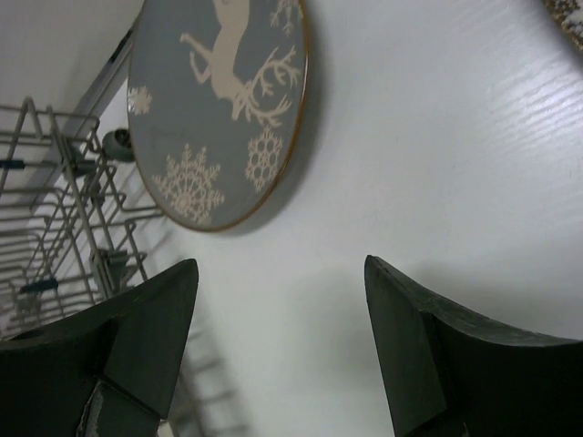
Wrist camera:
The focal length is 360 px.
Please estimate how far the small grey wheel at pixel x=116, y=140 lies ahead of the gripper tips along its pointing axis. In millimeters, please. 192 mm.
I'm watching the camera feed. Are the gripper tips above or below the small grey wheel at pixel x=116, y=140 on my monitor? Below.
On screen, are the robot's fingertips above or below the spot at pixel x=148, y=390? Above.
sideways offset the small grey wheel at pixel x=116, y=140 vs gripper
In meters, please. 0.159 m left.
